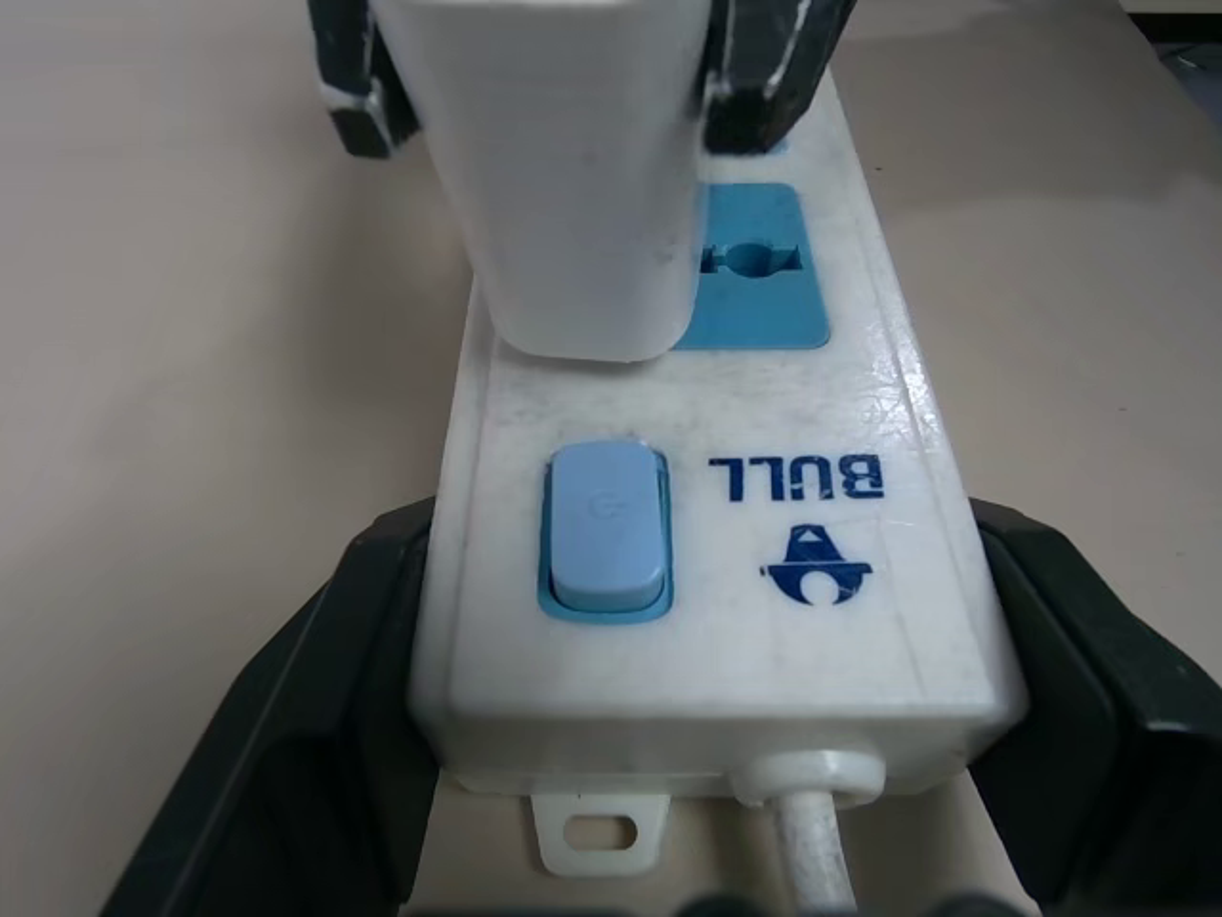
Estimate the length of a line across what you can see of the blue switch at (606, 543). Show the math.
Real span ~ 1.9 cm
Edges: (606, 440), (606, 621)
Span in pixels = 621 - 440 = 181 px
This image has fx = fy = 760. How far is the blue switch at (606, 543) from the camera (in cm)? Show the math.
Distance = focal length * real span / span in pixels = 760 * 1.9 / 181 = 8.0 cm
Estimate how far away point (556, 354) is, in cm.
8.6
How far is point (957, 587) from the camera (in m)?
0.07
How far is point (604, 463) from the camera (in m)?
0.08
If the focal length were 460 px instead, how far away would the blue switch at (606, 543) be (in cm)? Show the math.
Distance = focal length * real span / span in pixels = 460 * 1.9 / 181 = 4.8 cm
